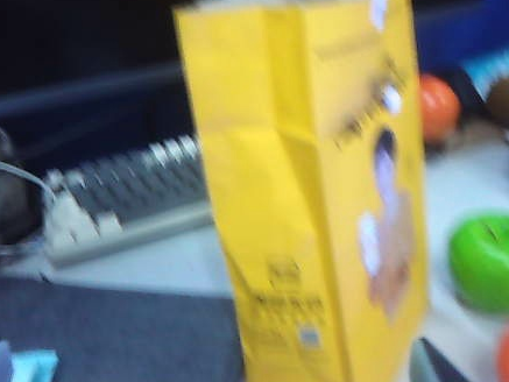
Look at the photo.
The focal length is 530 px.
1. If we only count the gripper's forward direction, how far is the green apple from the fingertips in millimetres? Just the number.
250
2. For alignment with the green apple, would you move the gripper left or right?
right
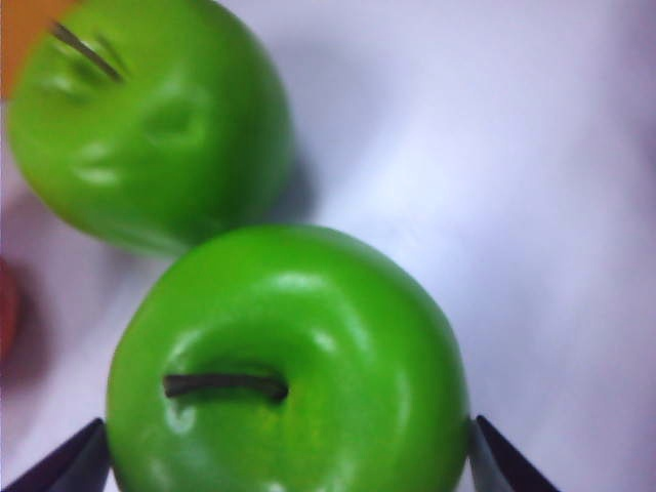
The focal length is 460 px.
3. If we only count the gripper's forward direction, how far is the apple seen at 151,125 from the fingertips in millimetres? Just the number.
57
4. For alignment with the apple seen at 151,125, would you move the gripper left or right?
left
